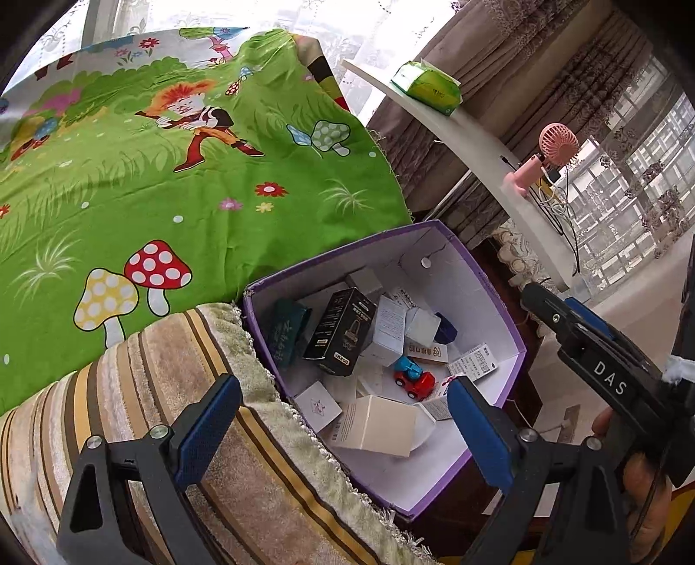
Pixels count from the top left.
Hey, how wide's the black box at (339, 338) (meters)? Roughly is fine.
0.05 m

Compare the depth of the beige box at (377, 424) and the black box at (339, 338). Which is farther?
The black box

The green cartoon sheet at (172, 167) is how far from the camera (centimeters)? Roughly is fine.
23 cm

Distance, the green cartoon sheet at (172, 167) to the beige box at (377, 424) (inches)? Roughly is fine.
13 in

